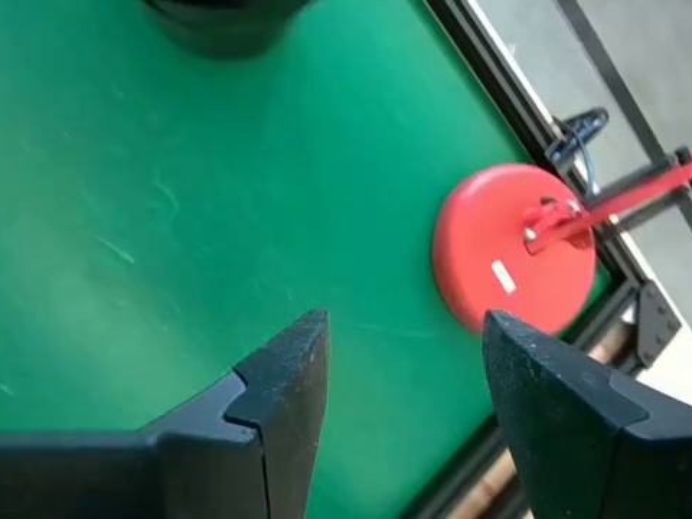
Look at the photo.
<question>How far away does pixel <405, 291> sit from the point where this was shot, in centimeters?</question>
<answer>Pixel <405, 291> sits about 37.3 cm away.</answer>
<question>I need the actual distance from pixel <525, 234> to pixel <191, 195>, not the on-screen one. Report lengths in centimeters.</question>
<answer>Somewhere around 23.8 cm.</answer>
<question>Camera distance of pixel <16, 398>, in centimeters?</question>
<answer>Estimated at 29.9 cm.</answer>
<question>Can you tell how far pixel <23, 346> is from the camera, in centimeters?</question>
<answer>It's roughly 30.2 cm from the lens.</answer>
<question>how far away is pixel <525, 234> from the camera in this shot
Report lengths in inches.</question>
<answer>Maybe 13.0 in.</answer>
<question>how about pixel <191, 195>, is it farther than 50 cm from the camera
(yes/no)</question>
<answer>No</answer>
